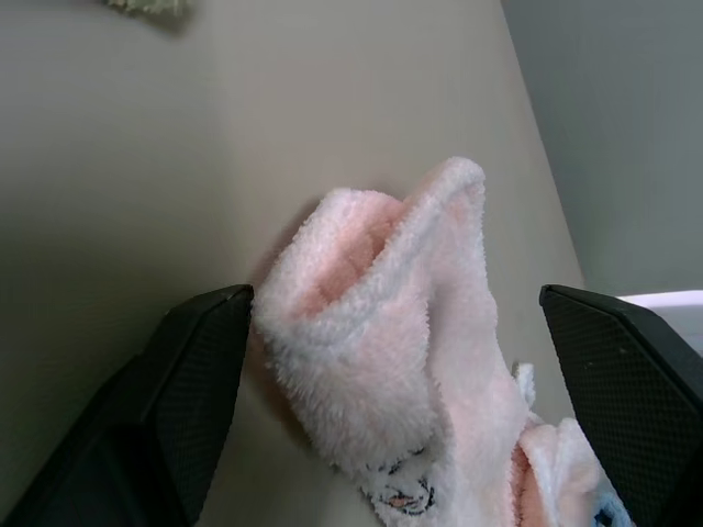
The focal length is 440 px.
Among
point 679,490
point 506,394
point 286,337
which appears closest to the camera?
point 679,490

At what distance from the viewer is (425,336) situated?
4.18 inches

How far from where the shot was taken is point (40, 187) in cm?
7.3

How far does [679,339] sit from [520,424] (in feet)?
0.459

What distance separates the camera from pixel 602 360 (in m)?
0.079

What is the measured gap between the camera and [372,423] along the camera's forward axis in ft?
0.326

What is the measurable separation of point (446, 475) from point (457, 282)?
0.061 m

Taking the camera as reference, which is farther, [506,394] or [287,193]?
[506,394]

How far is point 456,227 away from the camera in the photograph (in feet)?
0.454

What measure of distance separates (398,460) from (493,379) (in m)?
0.090

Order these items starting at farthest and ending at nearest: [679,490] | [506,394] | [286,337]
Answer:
[506,394] → [286,337] → [679,490]

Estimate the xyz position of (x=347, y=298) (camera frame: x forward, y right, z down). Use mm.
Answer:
(92, -1, 7)

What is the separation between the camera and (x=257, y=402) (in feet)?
0.316

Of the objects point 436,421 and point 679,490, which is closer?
point 679,490

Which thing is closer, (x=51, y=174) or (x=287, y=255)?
(x=51, y=174)

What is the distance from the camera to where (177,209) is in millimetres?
92

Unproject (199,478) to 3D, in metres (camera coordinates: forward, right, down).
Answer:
(0.070, -0.025, 0.035)

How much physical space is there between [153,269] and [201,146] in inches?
1.28

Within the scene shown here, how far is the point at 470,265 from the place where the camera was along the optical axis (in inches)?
5.96

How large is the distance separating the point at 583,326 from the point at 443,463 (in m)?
0.055

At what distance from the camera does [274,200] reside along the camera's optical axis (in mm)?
113

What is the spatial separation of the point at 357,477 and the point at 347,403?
0.097 ft

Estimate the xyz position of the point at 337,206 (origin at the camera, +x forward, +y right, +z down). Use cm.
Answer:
(11.3, -0.4, -1.5)
